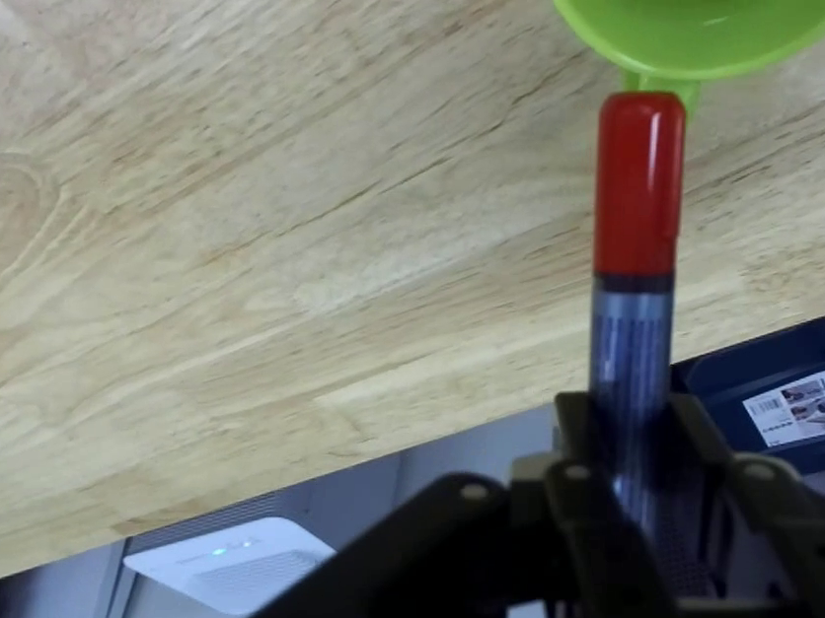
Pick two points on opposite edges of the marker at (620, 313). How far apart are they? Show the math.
True size ≈ 1.7 cm
Opposite edges: (592, 312), (671, 316)
Apparent size = √((671 − 592)² + (316 − 312)²) = 79 px
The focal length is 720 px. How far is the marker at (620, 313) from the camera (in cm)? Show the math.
Depth = focal length × true size ÷ apparent size = 720 × 1.7 ÷ 79 = 15.5 cm
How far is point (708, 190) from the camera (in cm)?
32.4
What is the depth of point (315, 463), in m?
0.51
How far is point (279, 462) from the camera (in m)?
0.51
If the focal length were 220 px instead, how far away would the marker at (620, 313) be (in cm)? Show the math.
Depth = focal length × true size ÷ apparent size = 220 × 1.7 ÷ 79 = 4.7 cm
